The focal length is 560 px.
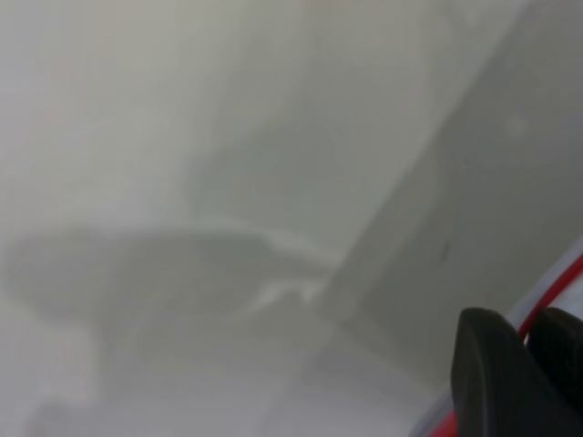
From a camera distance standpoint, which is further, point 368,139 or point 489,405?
point 368,139

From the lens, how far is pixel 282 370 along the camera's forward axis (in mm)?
191

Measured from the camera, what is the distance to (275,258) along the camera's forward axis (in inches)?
7.55

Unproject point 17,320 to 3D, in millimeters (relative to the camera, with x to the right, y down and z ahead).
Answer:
(-85, 29, 171)

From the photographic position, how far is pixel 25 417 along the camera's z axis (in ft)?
0.555

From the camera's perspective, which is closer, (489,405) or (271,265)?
(489,405)

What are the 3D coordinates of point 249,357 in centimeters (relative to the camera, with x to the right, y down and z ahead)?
(-1.6, 4.5, 18.8)

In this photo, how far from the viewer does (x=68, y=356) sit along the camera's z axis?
173 mm

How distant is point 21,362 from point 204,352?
54mm

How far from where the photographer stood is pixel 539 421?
0.085 metres

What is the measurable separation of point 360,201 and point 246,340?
63 millimetres

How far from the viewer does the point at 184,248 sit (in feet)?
0.603

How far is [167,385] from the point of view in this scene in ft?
0.592

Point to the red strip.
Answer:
(555,293)

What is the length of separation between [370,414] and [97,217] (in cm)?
11.5

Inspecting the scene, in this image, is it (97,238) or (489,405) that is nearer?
(489,405)

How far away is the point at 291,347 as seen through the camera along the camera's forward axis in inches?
7.56

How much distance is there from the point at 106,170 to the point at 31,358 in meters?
0.062
